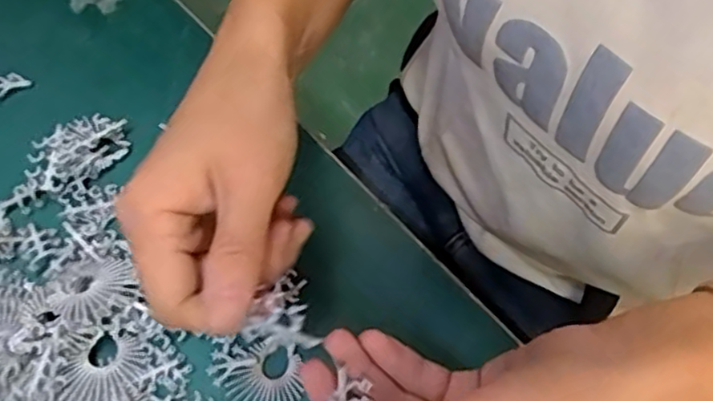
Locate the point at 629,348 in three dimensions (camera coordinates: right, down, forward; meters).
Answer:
(0.099, 0.053, 0.218)

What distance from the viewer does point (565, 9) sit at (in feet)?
0.679

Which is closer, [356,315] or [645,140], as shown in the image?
[645,140]

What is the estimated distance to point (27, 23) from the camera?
1.504 ft

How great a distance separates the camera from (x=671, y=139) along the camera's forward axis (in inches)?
7.80

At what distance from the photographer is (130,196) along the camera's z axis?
24.7 cm

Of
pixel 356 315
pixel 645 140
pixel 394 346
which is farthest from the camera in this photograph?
pixel 356 315

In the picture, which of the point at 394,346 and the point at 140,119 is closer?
the point at 394,346

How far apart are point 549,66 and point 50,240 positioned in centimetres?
30.8

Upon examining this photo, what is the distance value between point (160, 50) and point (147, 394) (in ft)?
0.700

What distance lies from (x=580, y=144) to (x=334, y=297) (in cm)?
18.3

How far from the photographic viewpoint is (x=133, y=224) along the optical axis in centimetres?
24.8

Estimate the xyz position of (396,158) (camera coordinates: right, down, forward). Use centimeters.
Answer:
(3.5, -3.5, 50.1)

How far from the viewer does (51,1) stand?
0.463 m

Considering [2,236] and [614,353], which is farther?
[2,236]

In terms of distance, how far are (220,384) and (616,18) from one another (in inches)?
10.90

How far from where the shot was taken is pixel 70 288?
14.50 inches

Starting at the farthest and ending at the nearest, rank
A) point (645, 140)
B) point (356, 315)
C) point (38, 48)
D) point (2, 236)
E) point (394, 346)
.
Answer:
point (38, 48)
point (2, 236)
point (356, 315)
point (394, 346)
point (645, 140)

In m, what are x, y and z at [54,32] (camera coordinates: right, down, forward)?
(-0.196, -0.115, 0.456)

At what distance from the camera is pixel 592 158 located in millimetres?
234

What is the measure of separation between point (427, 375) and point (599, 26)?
0.152 meters

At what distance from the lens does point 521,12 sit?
0.719 ft

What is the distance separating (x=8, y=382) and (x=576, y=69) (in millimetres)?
326
